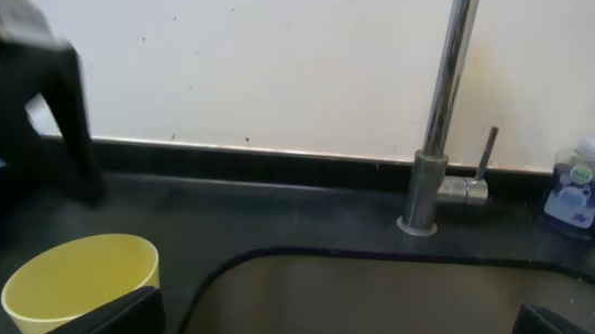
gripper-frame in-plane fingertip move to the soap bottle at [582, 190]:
Right by 287 millimetres and down by 130 millimetres
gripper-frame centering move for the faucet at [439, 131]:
Right by 100 millimetres and down by 49 millimetres
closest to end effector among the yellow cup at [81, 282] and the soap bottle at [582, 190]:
The yellow cup
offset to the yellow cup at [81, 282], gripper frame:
Left by 180 millimetres, down by 98 millimetres and forward by 113 millimetres
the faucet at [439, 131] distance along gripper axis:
291 millimetres
